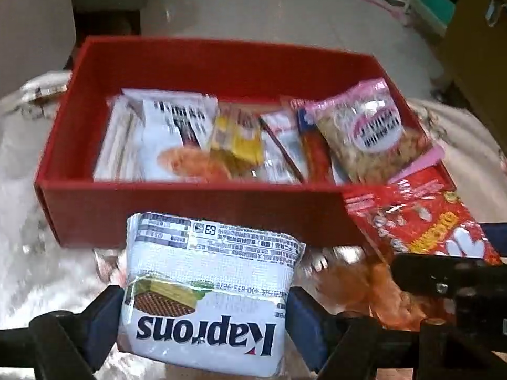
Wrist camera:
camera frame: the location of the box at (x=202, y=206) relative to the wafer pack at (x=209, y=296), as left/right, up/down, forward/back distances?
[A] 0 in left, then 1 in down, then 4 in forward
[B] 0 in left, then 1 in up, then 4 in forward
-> B
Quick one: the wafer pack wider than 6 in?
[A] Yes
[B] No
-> B
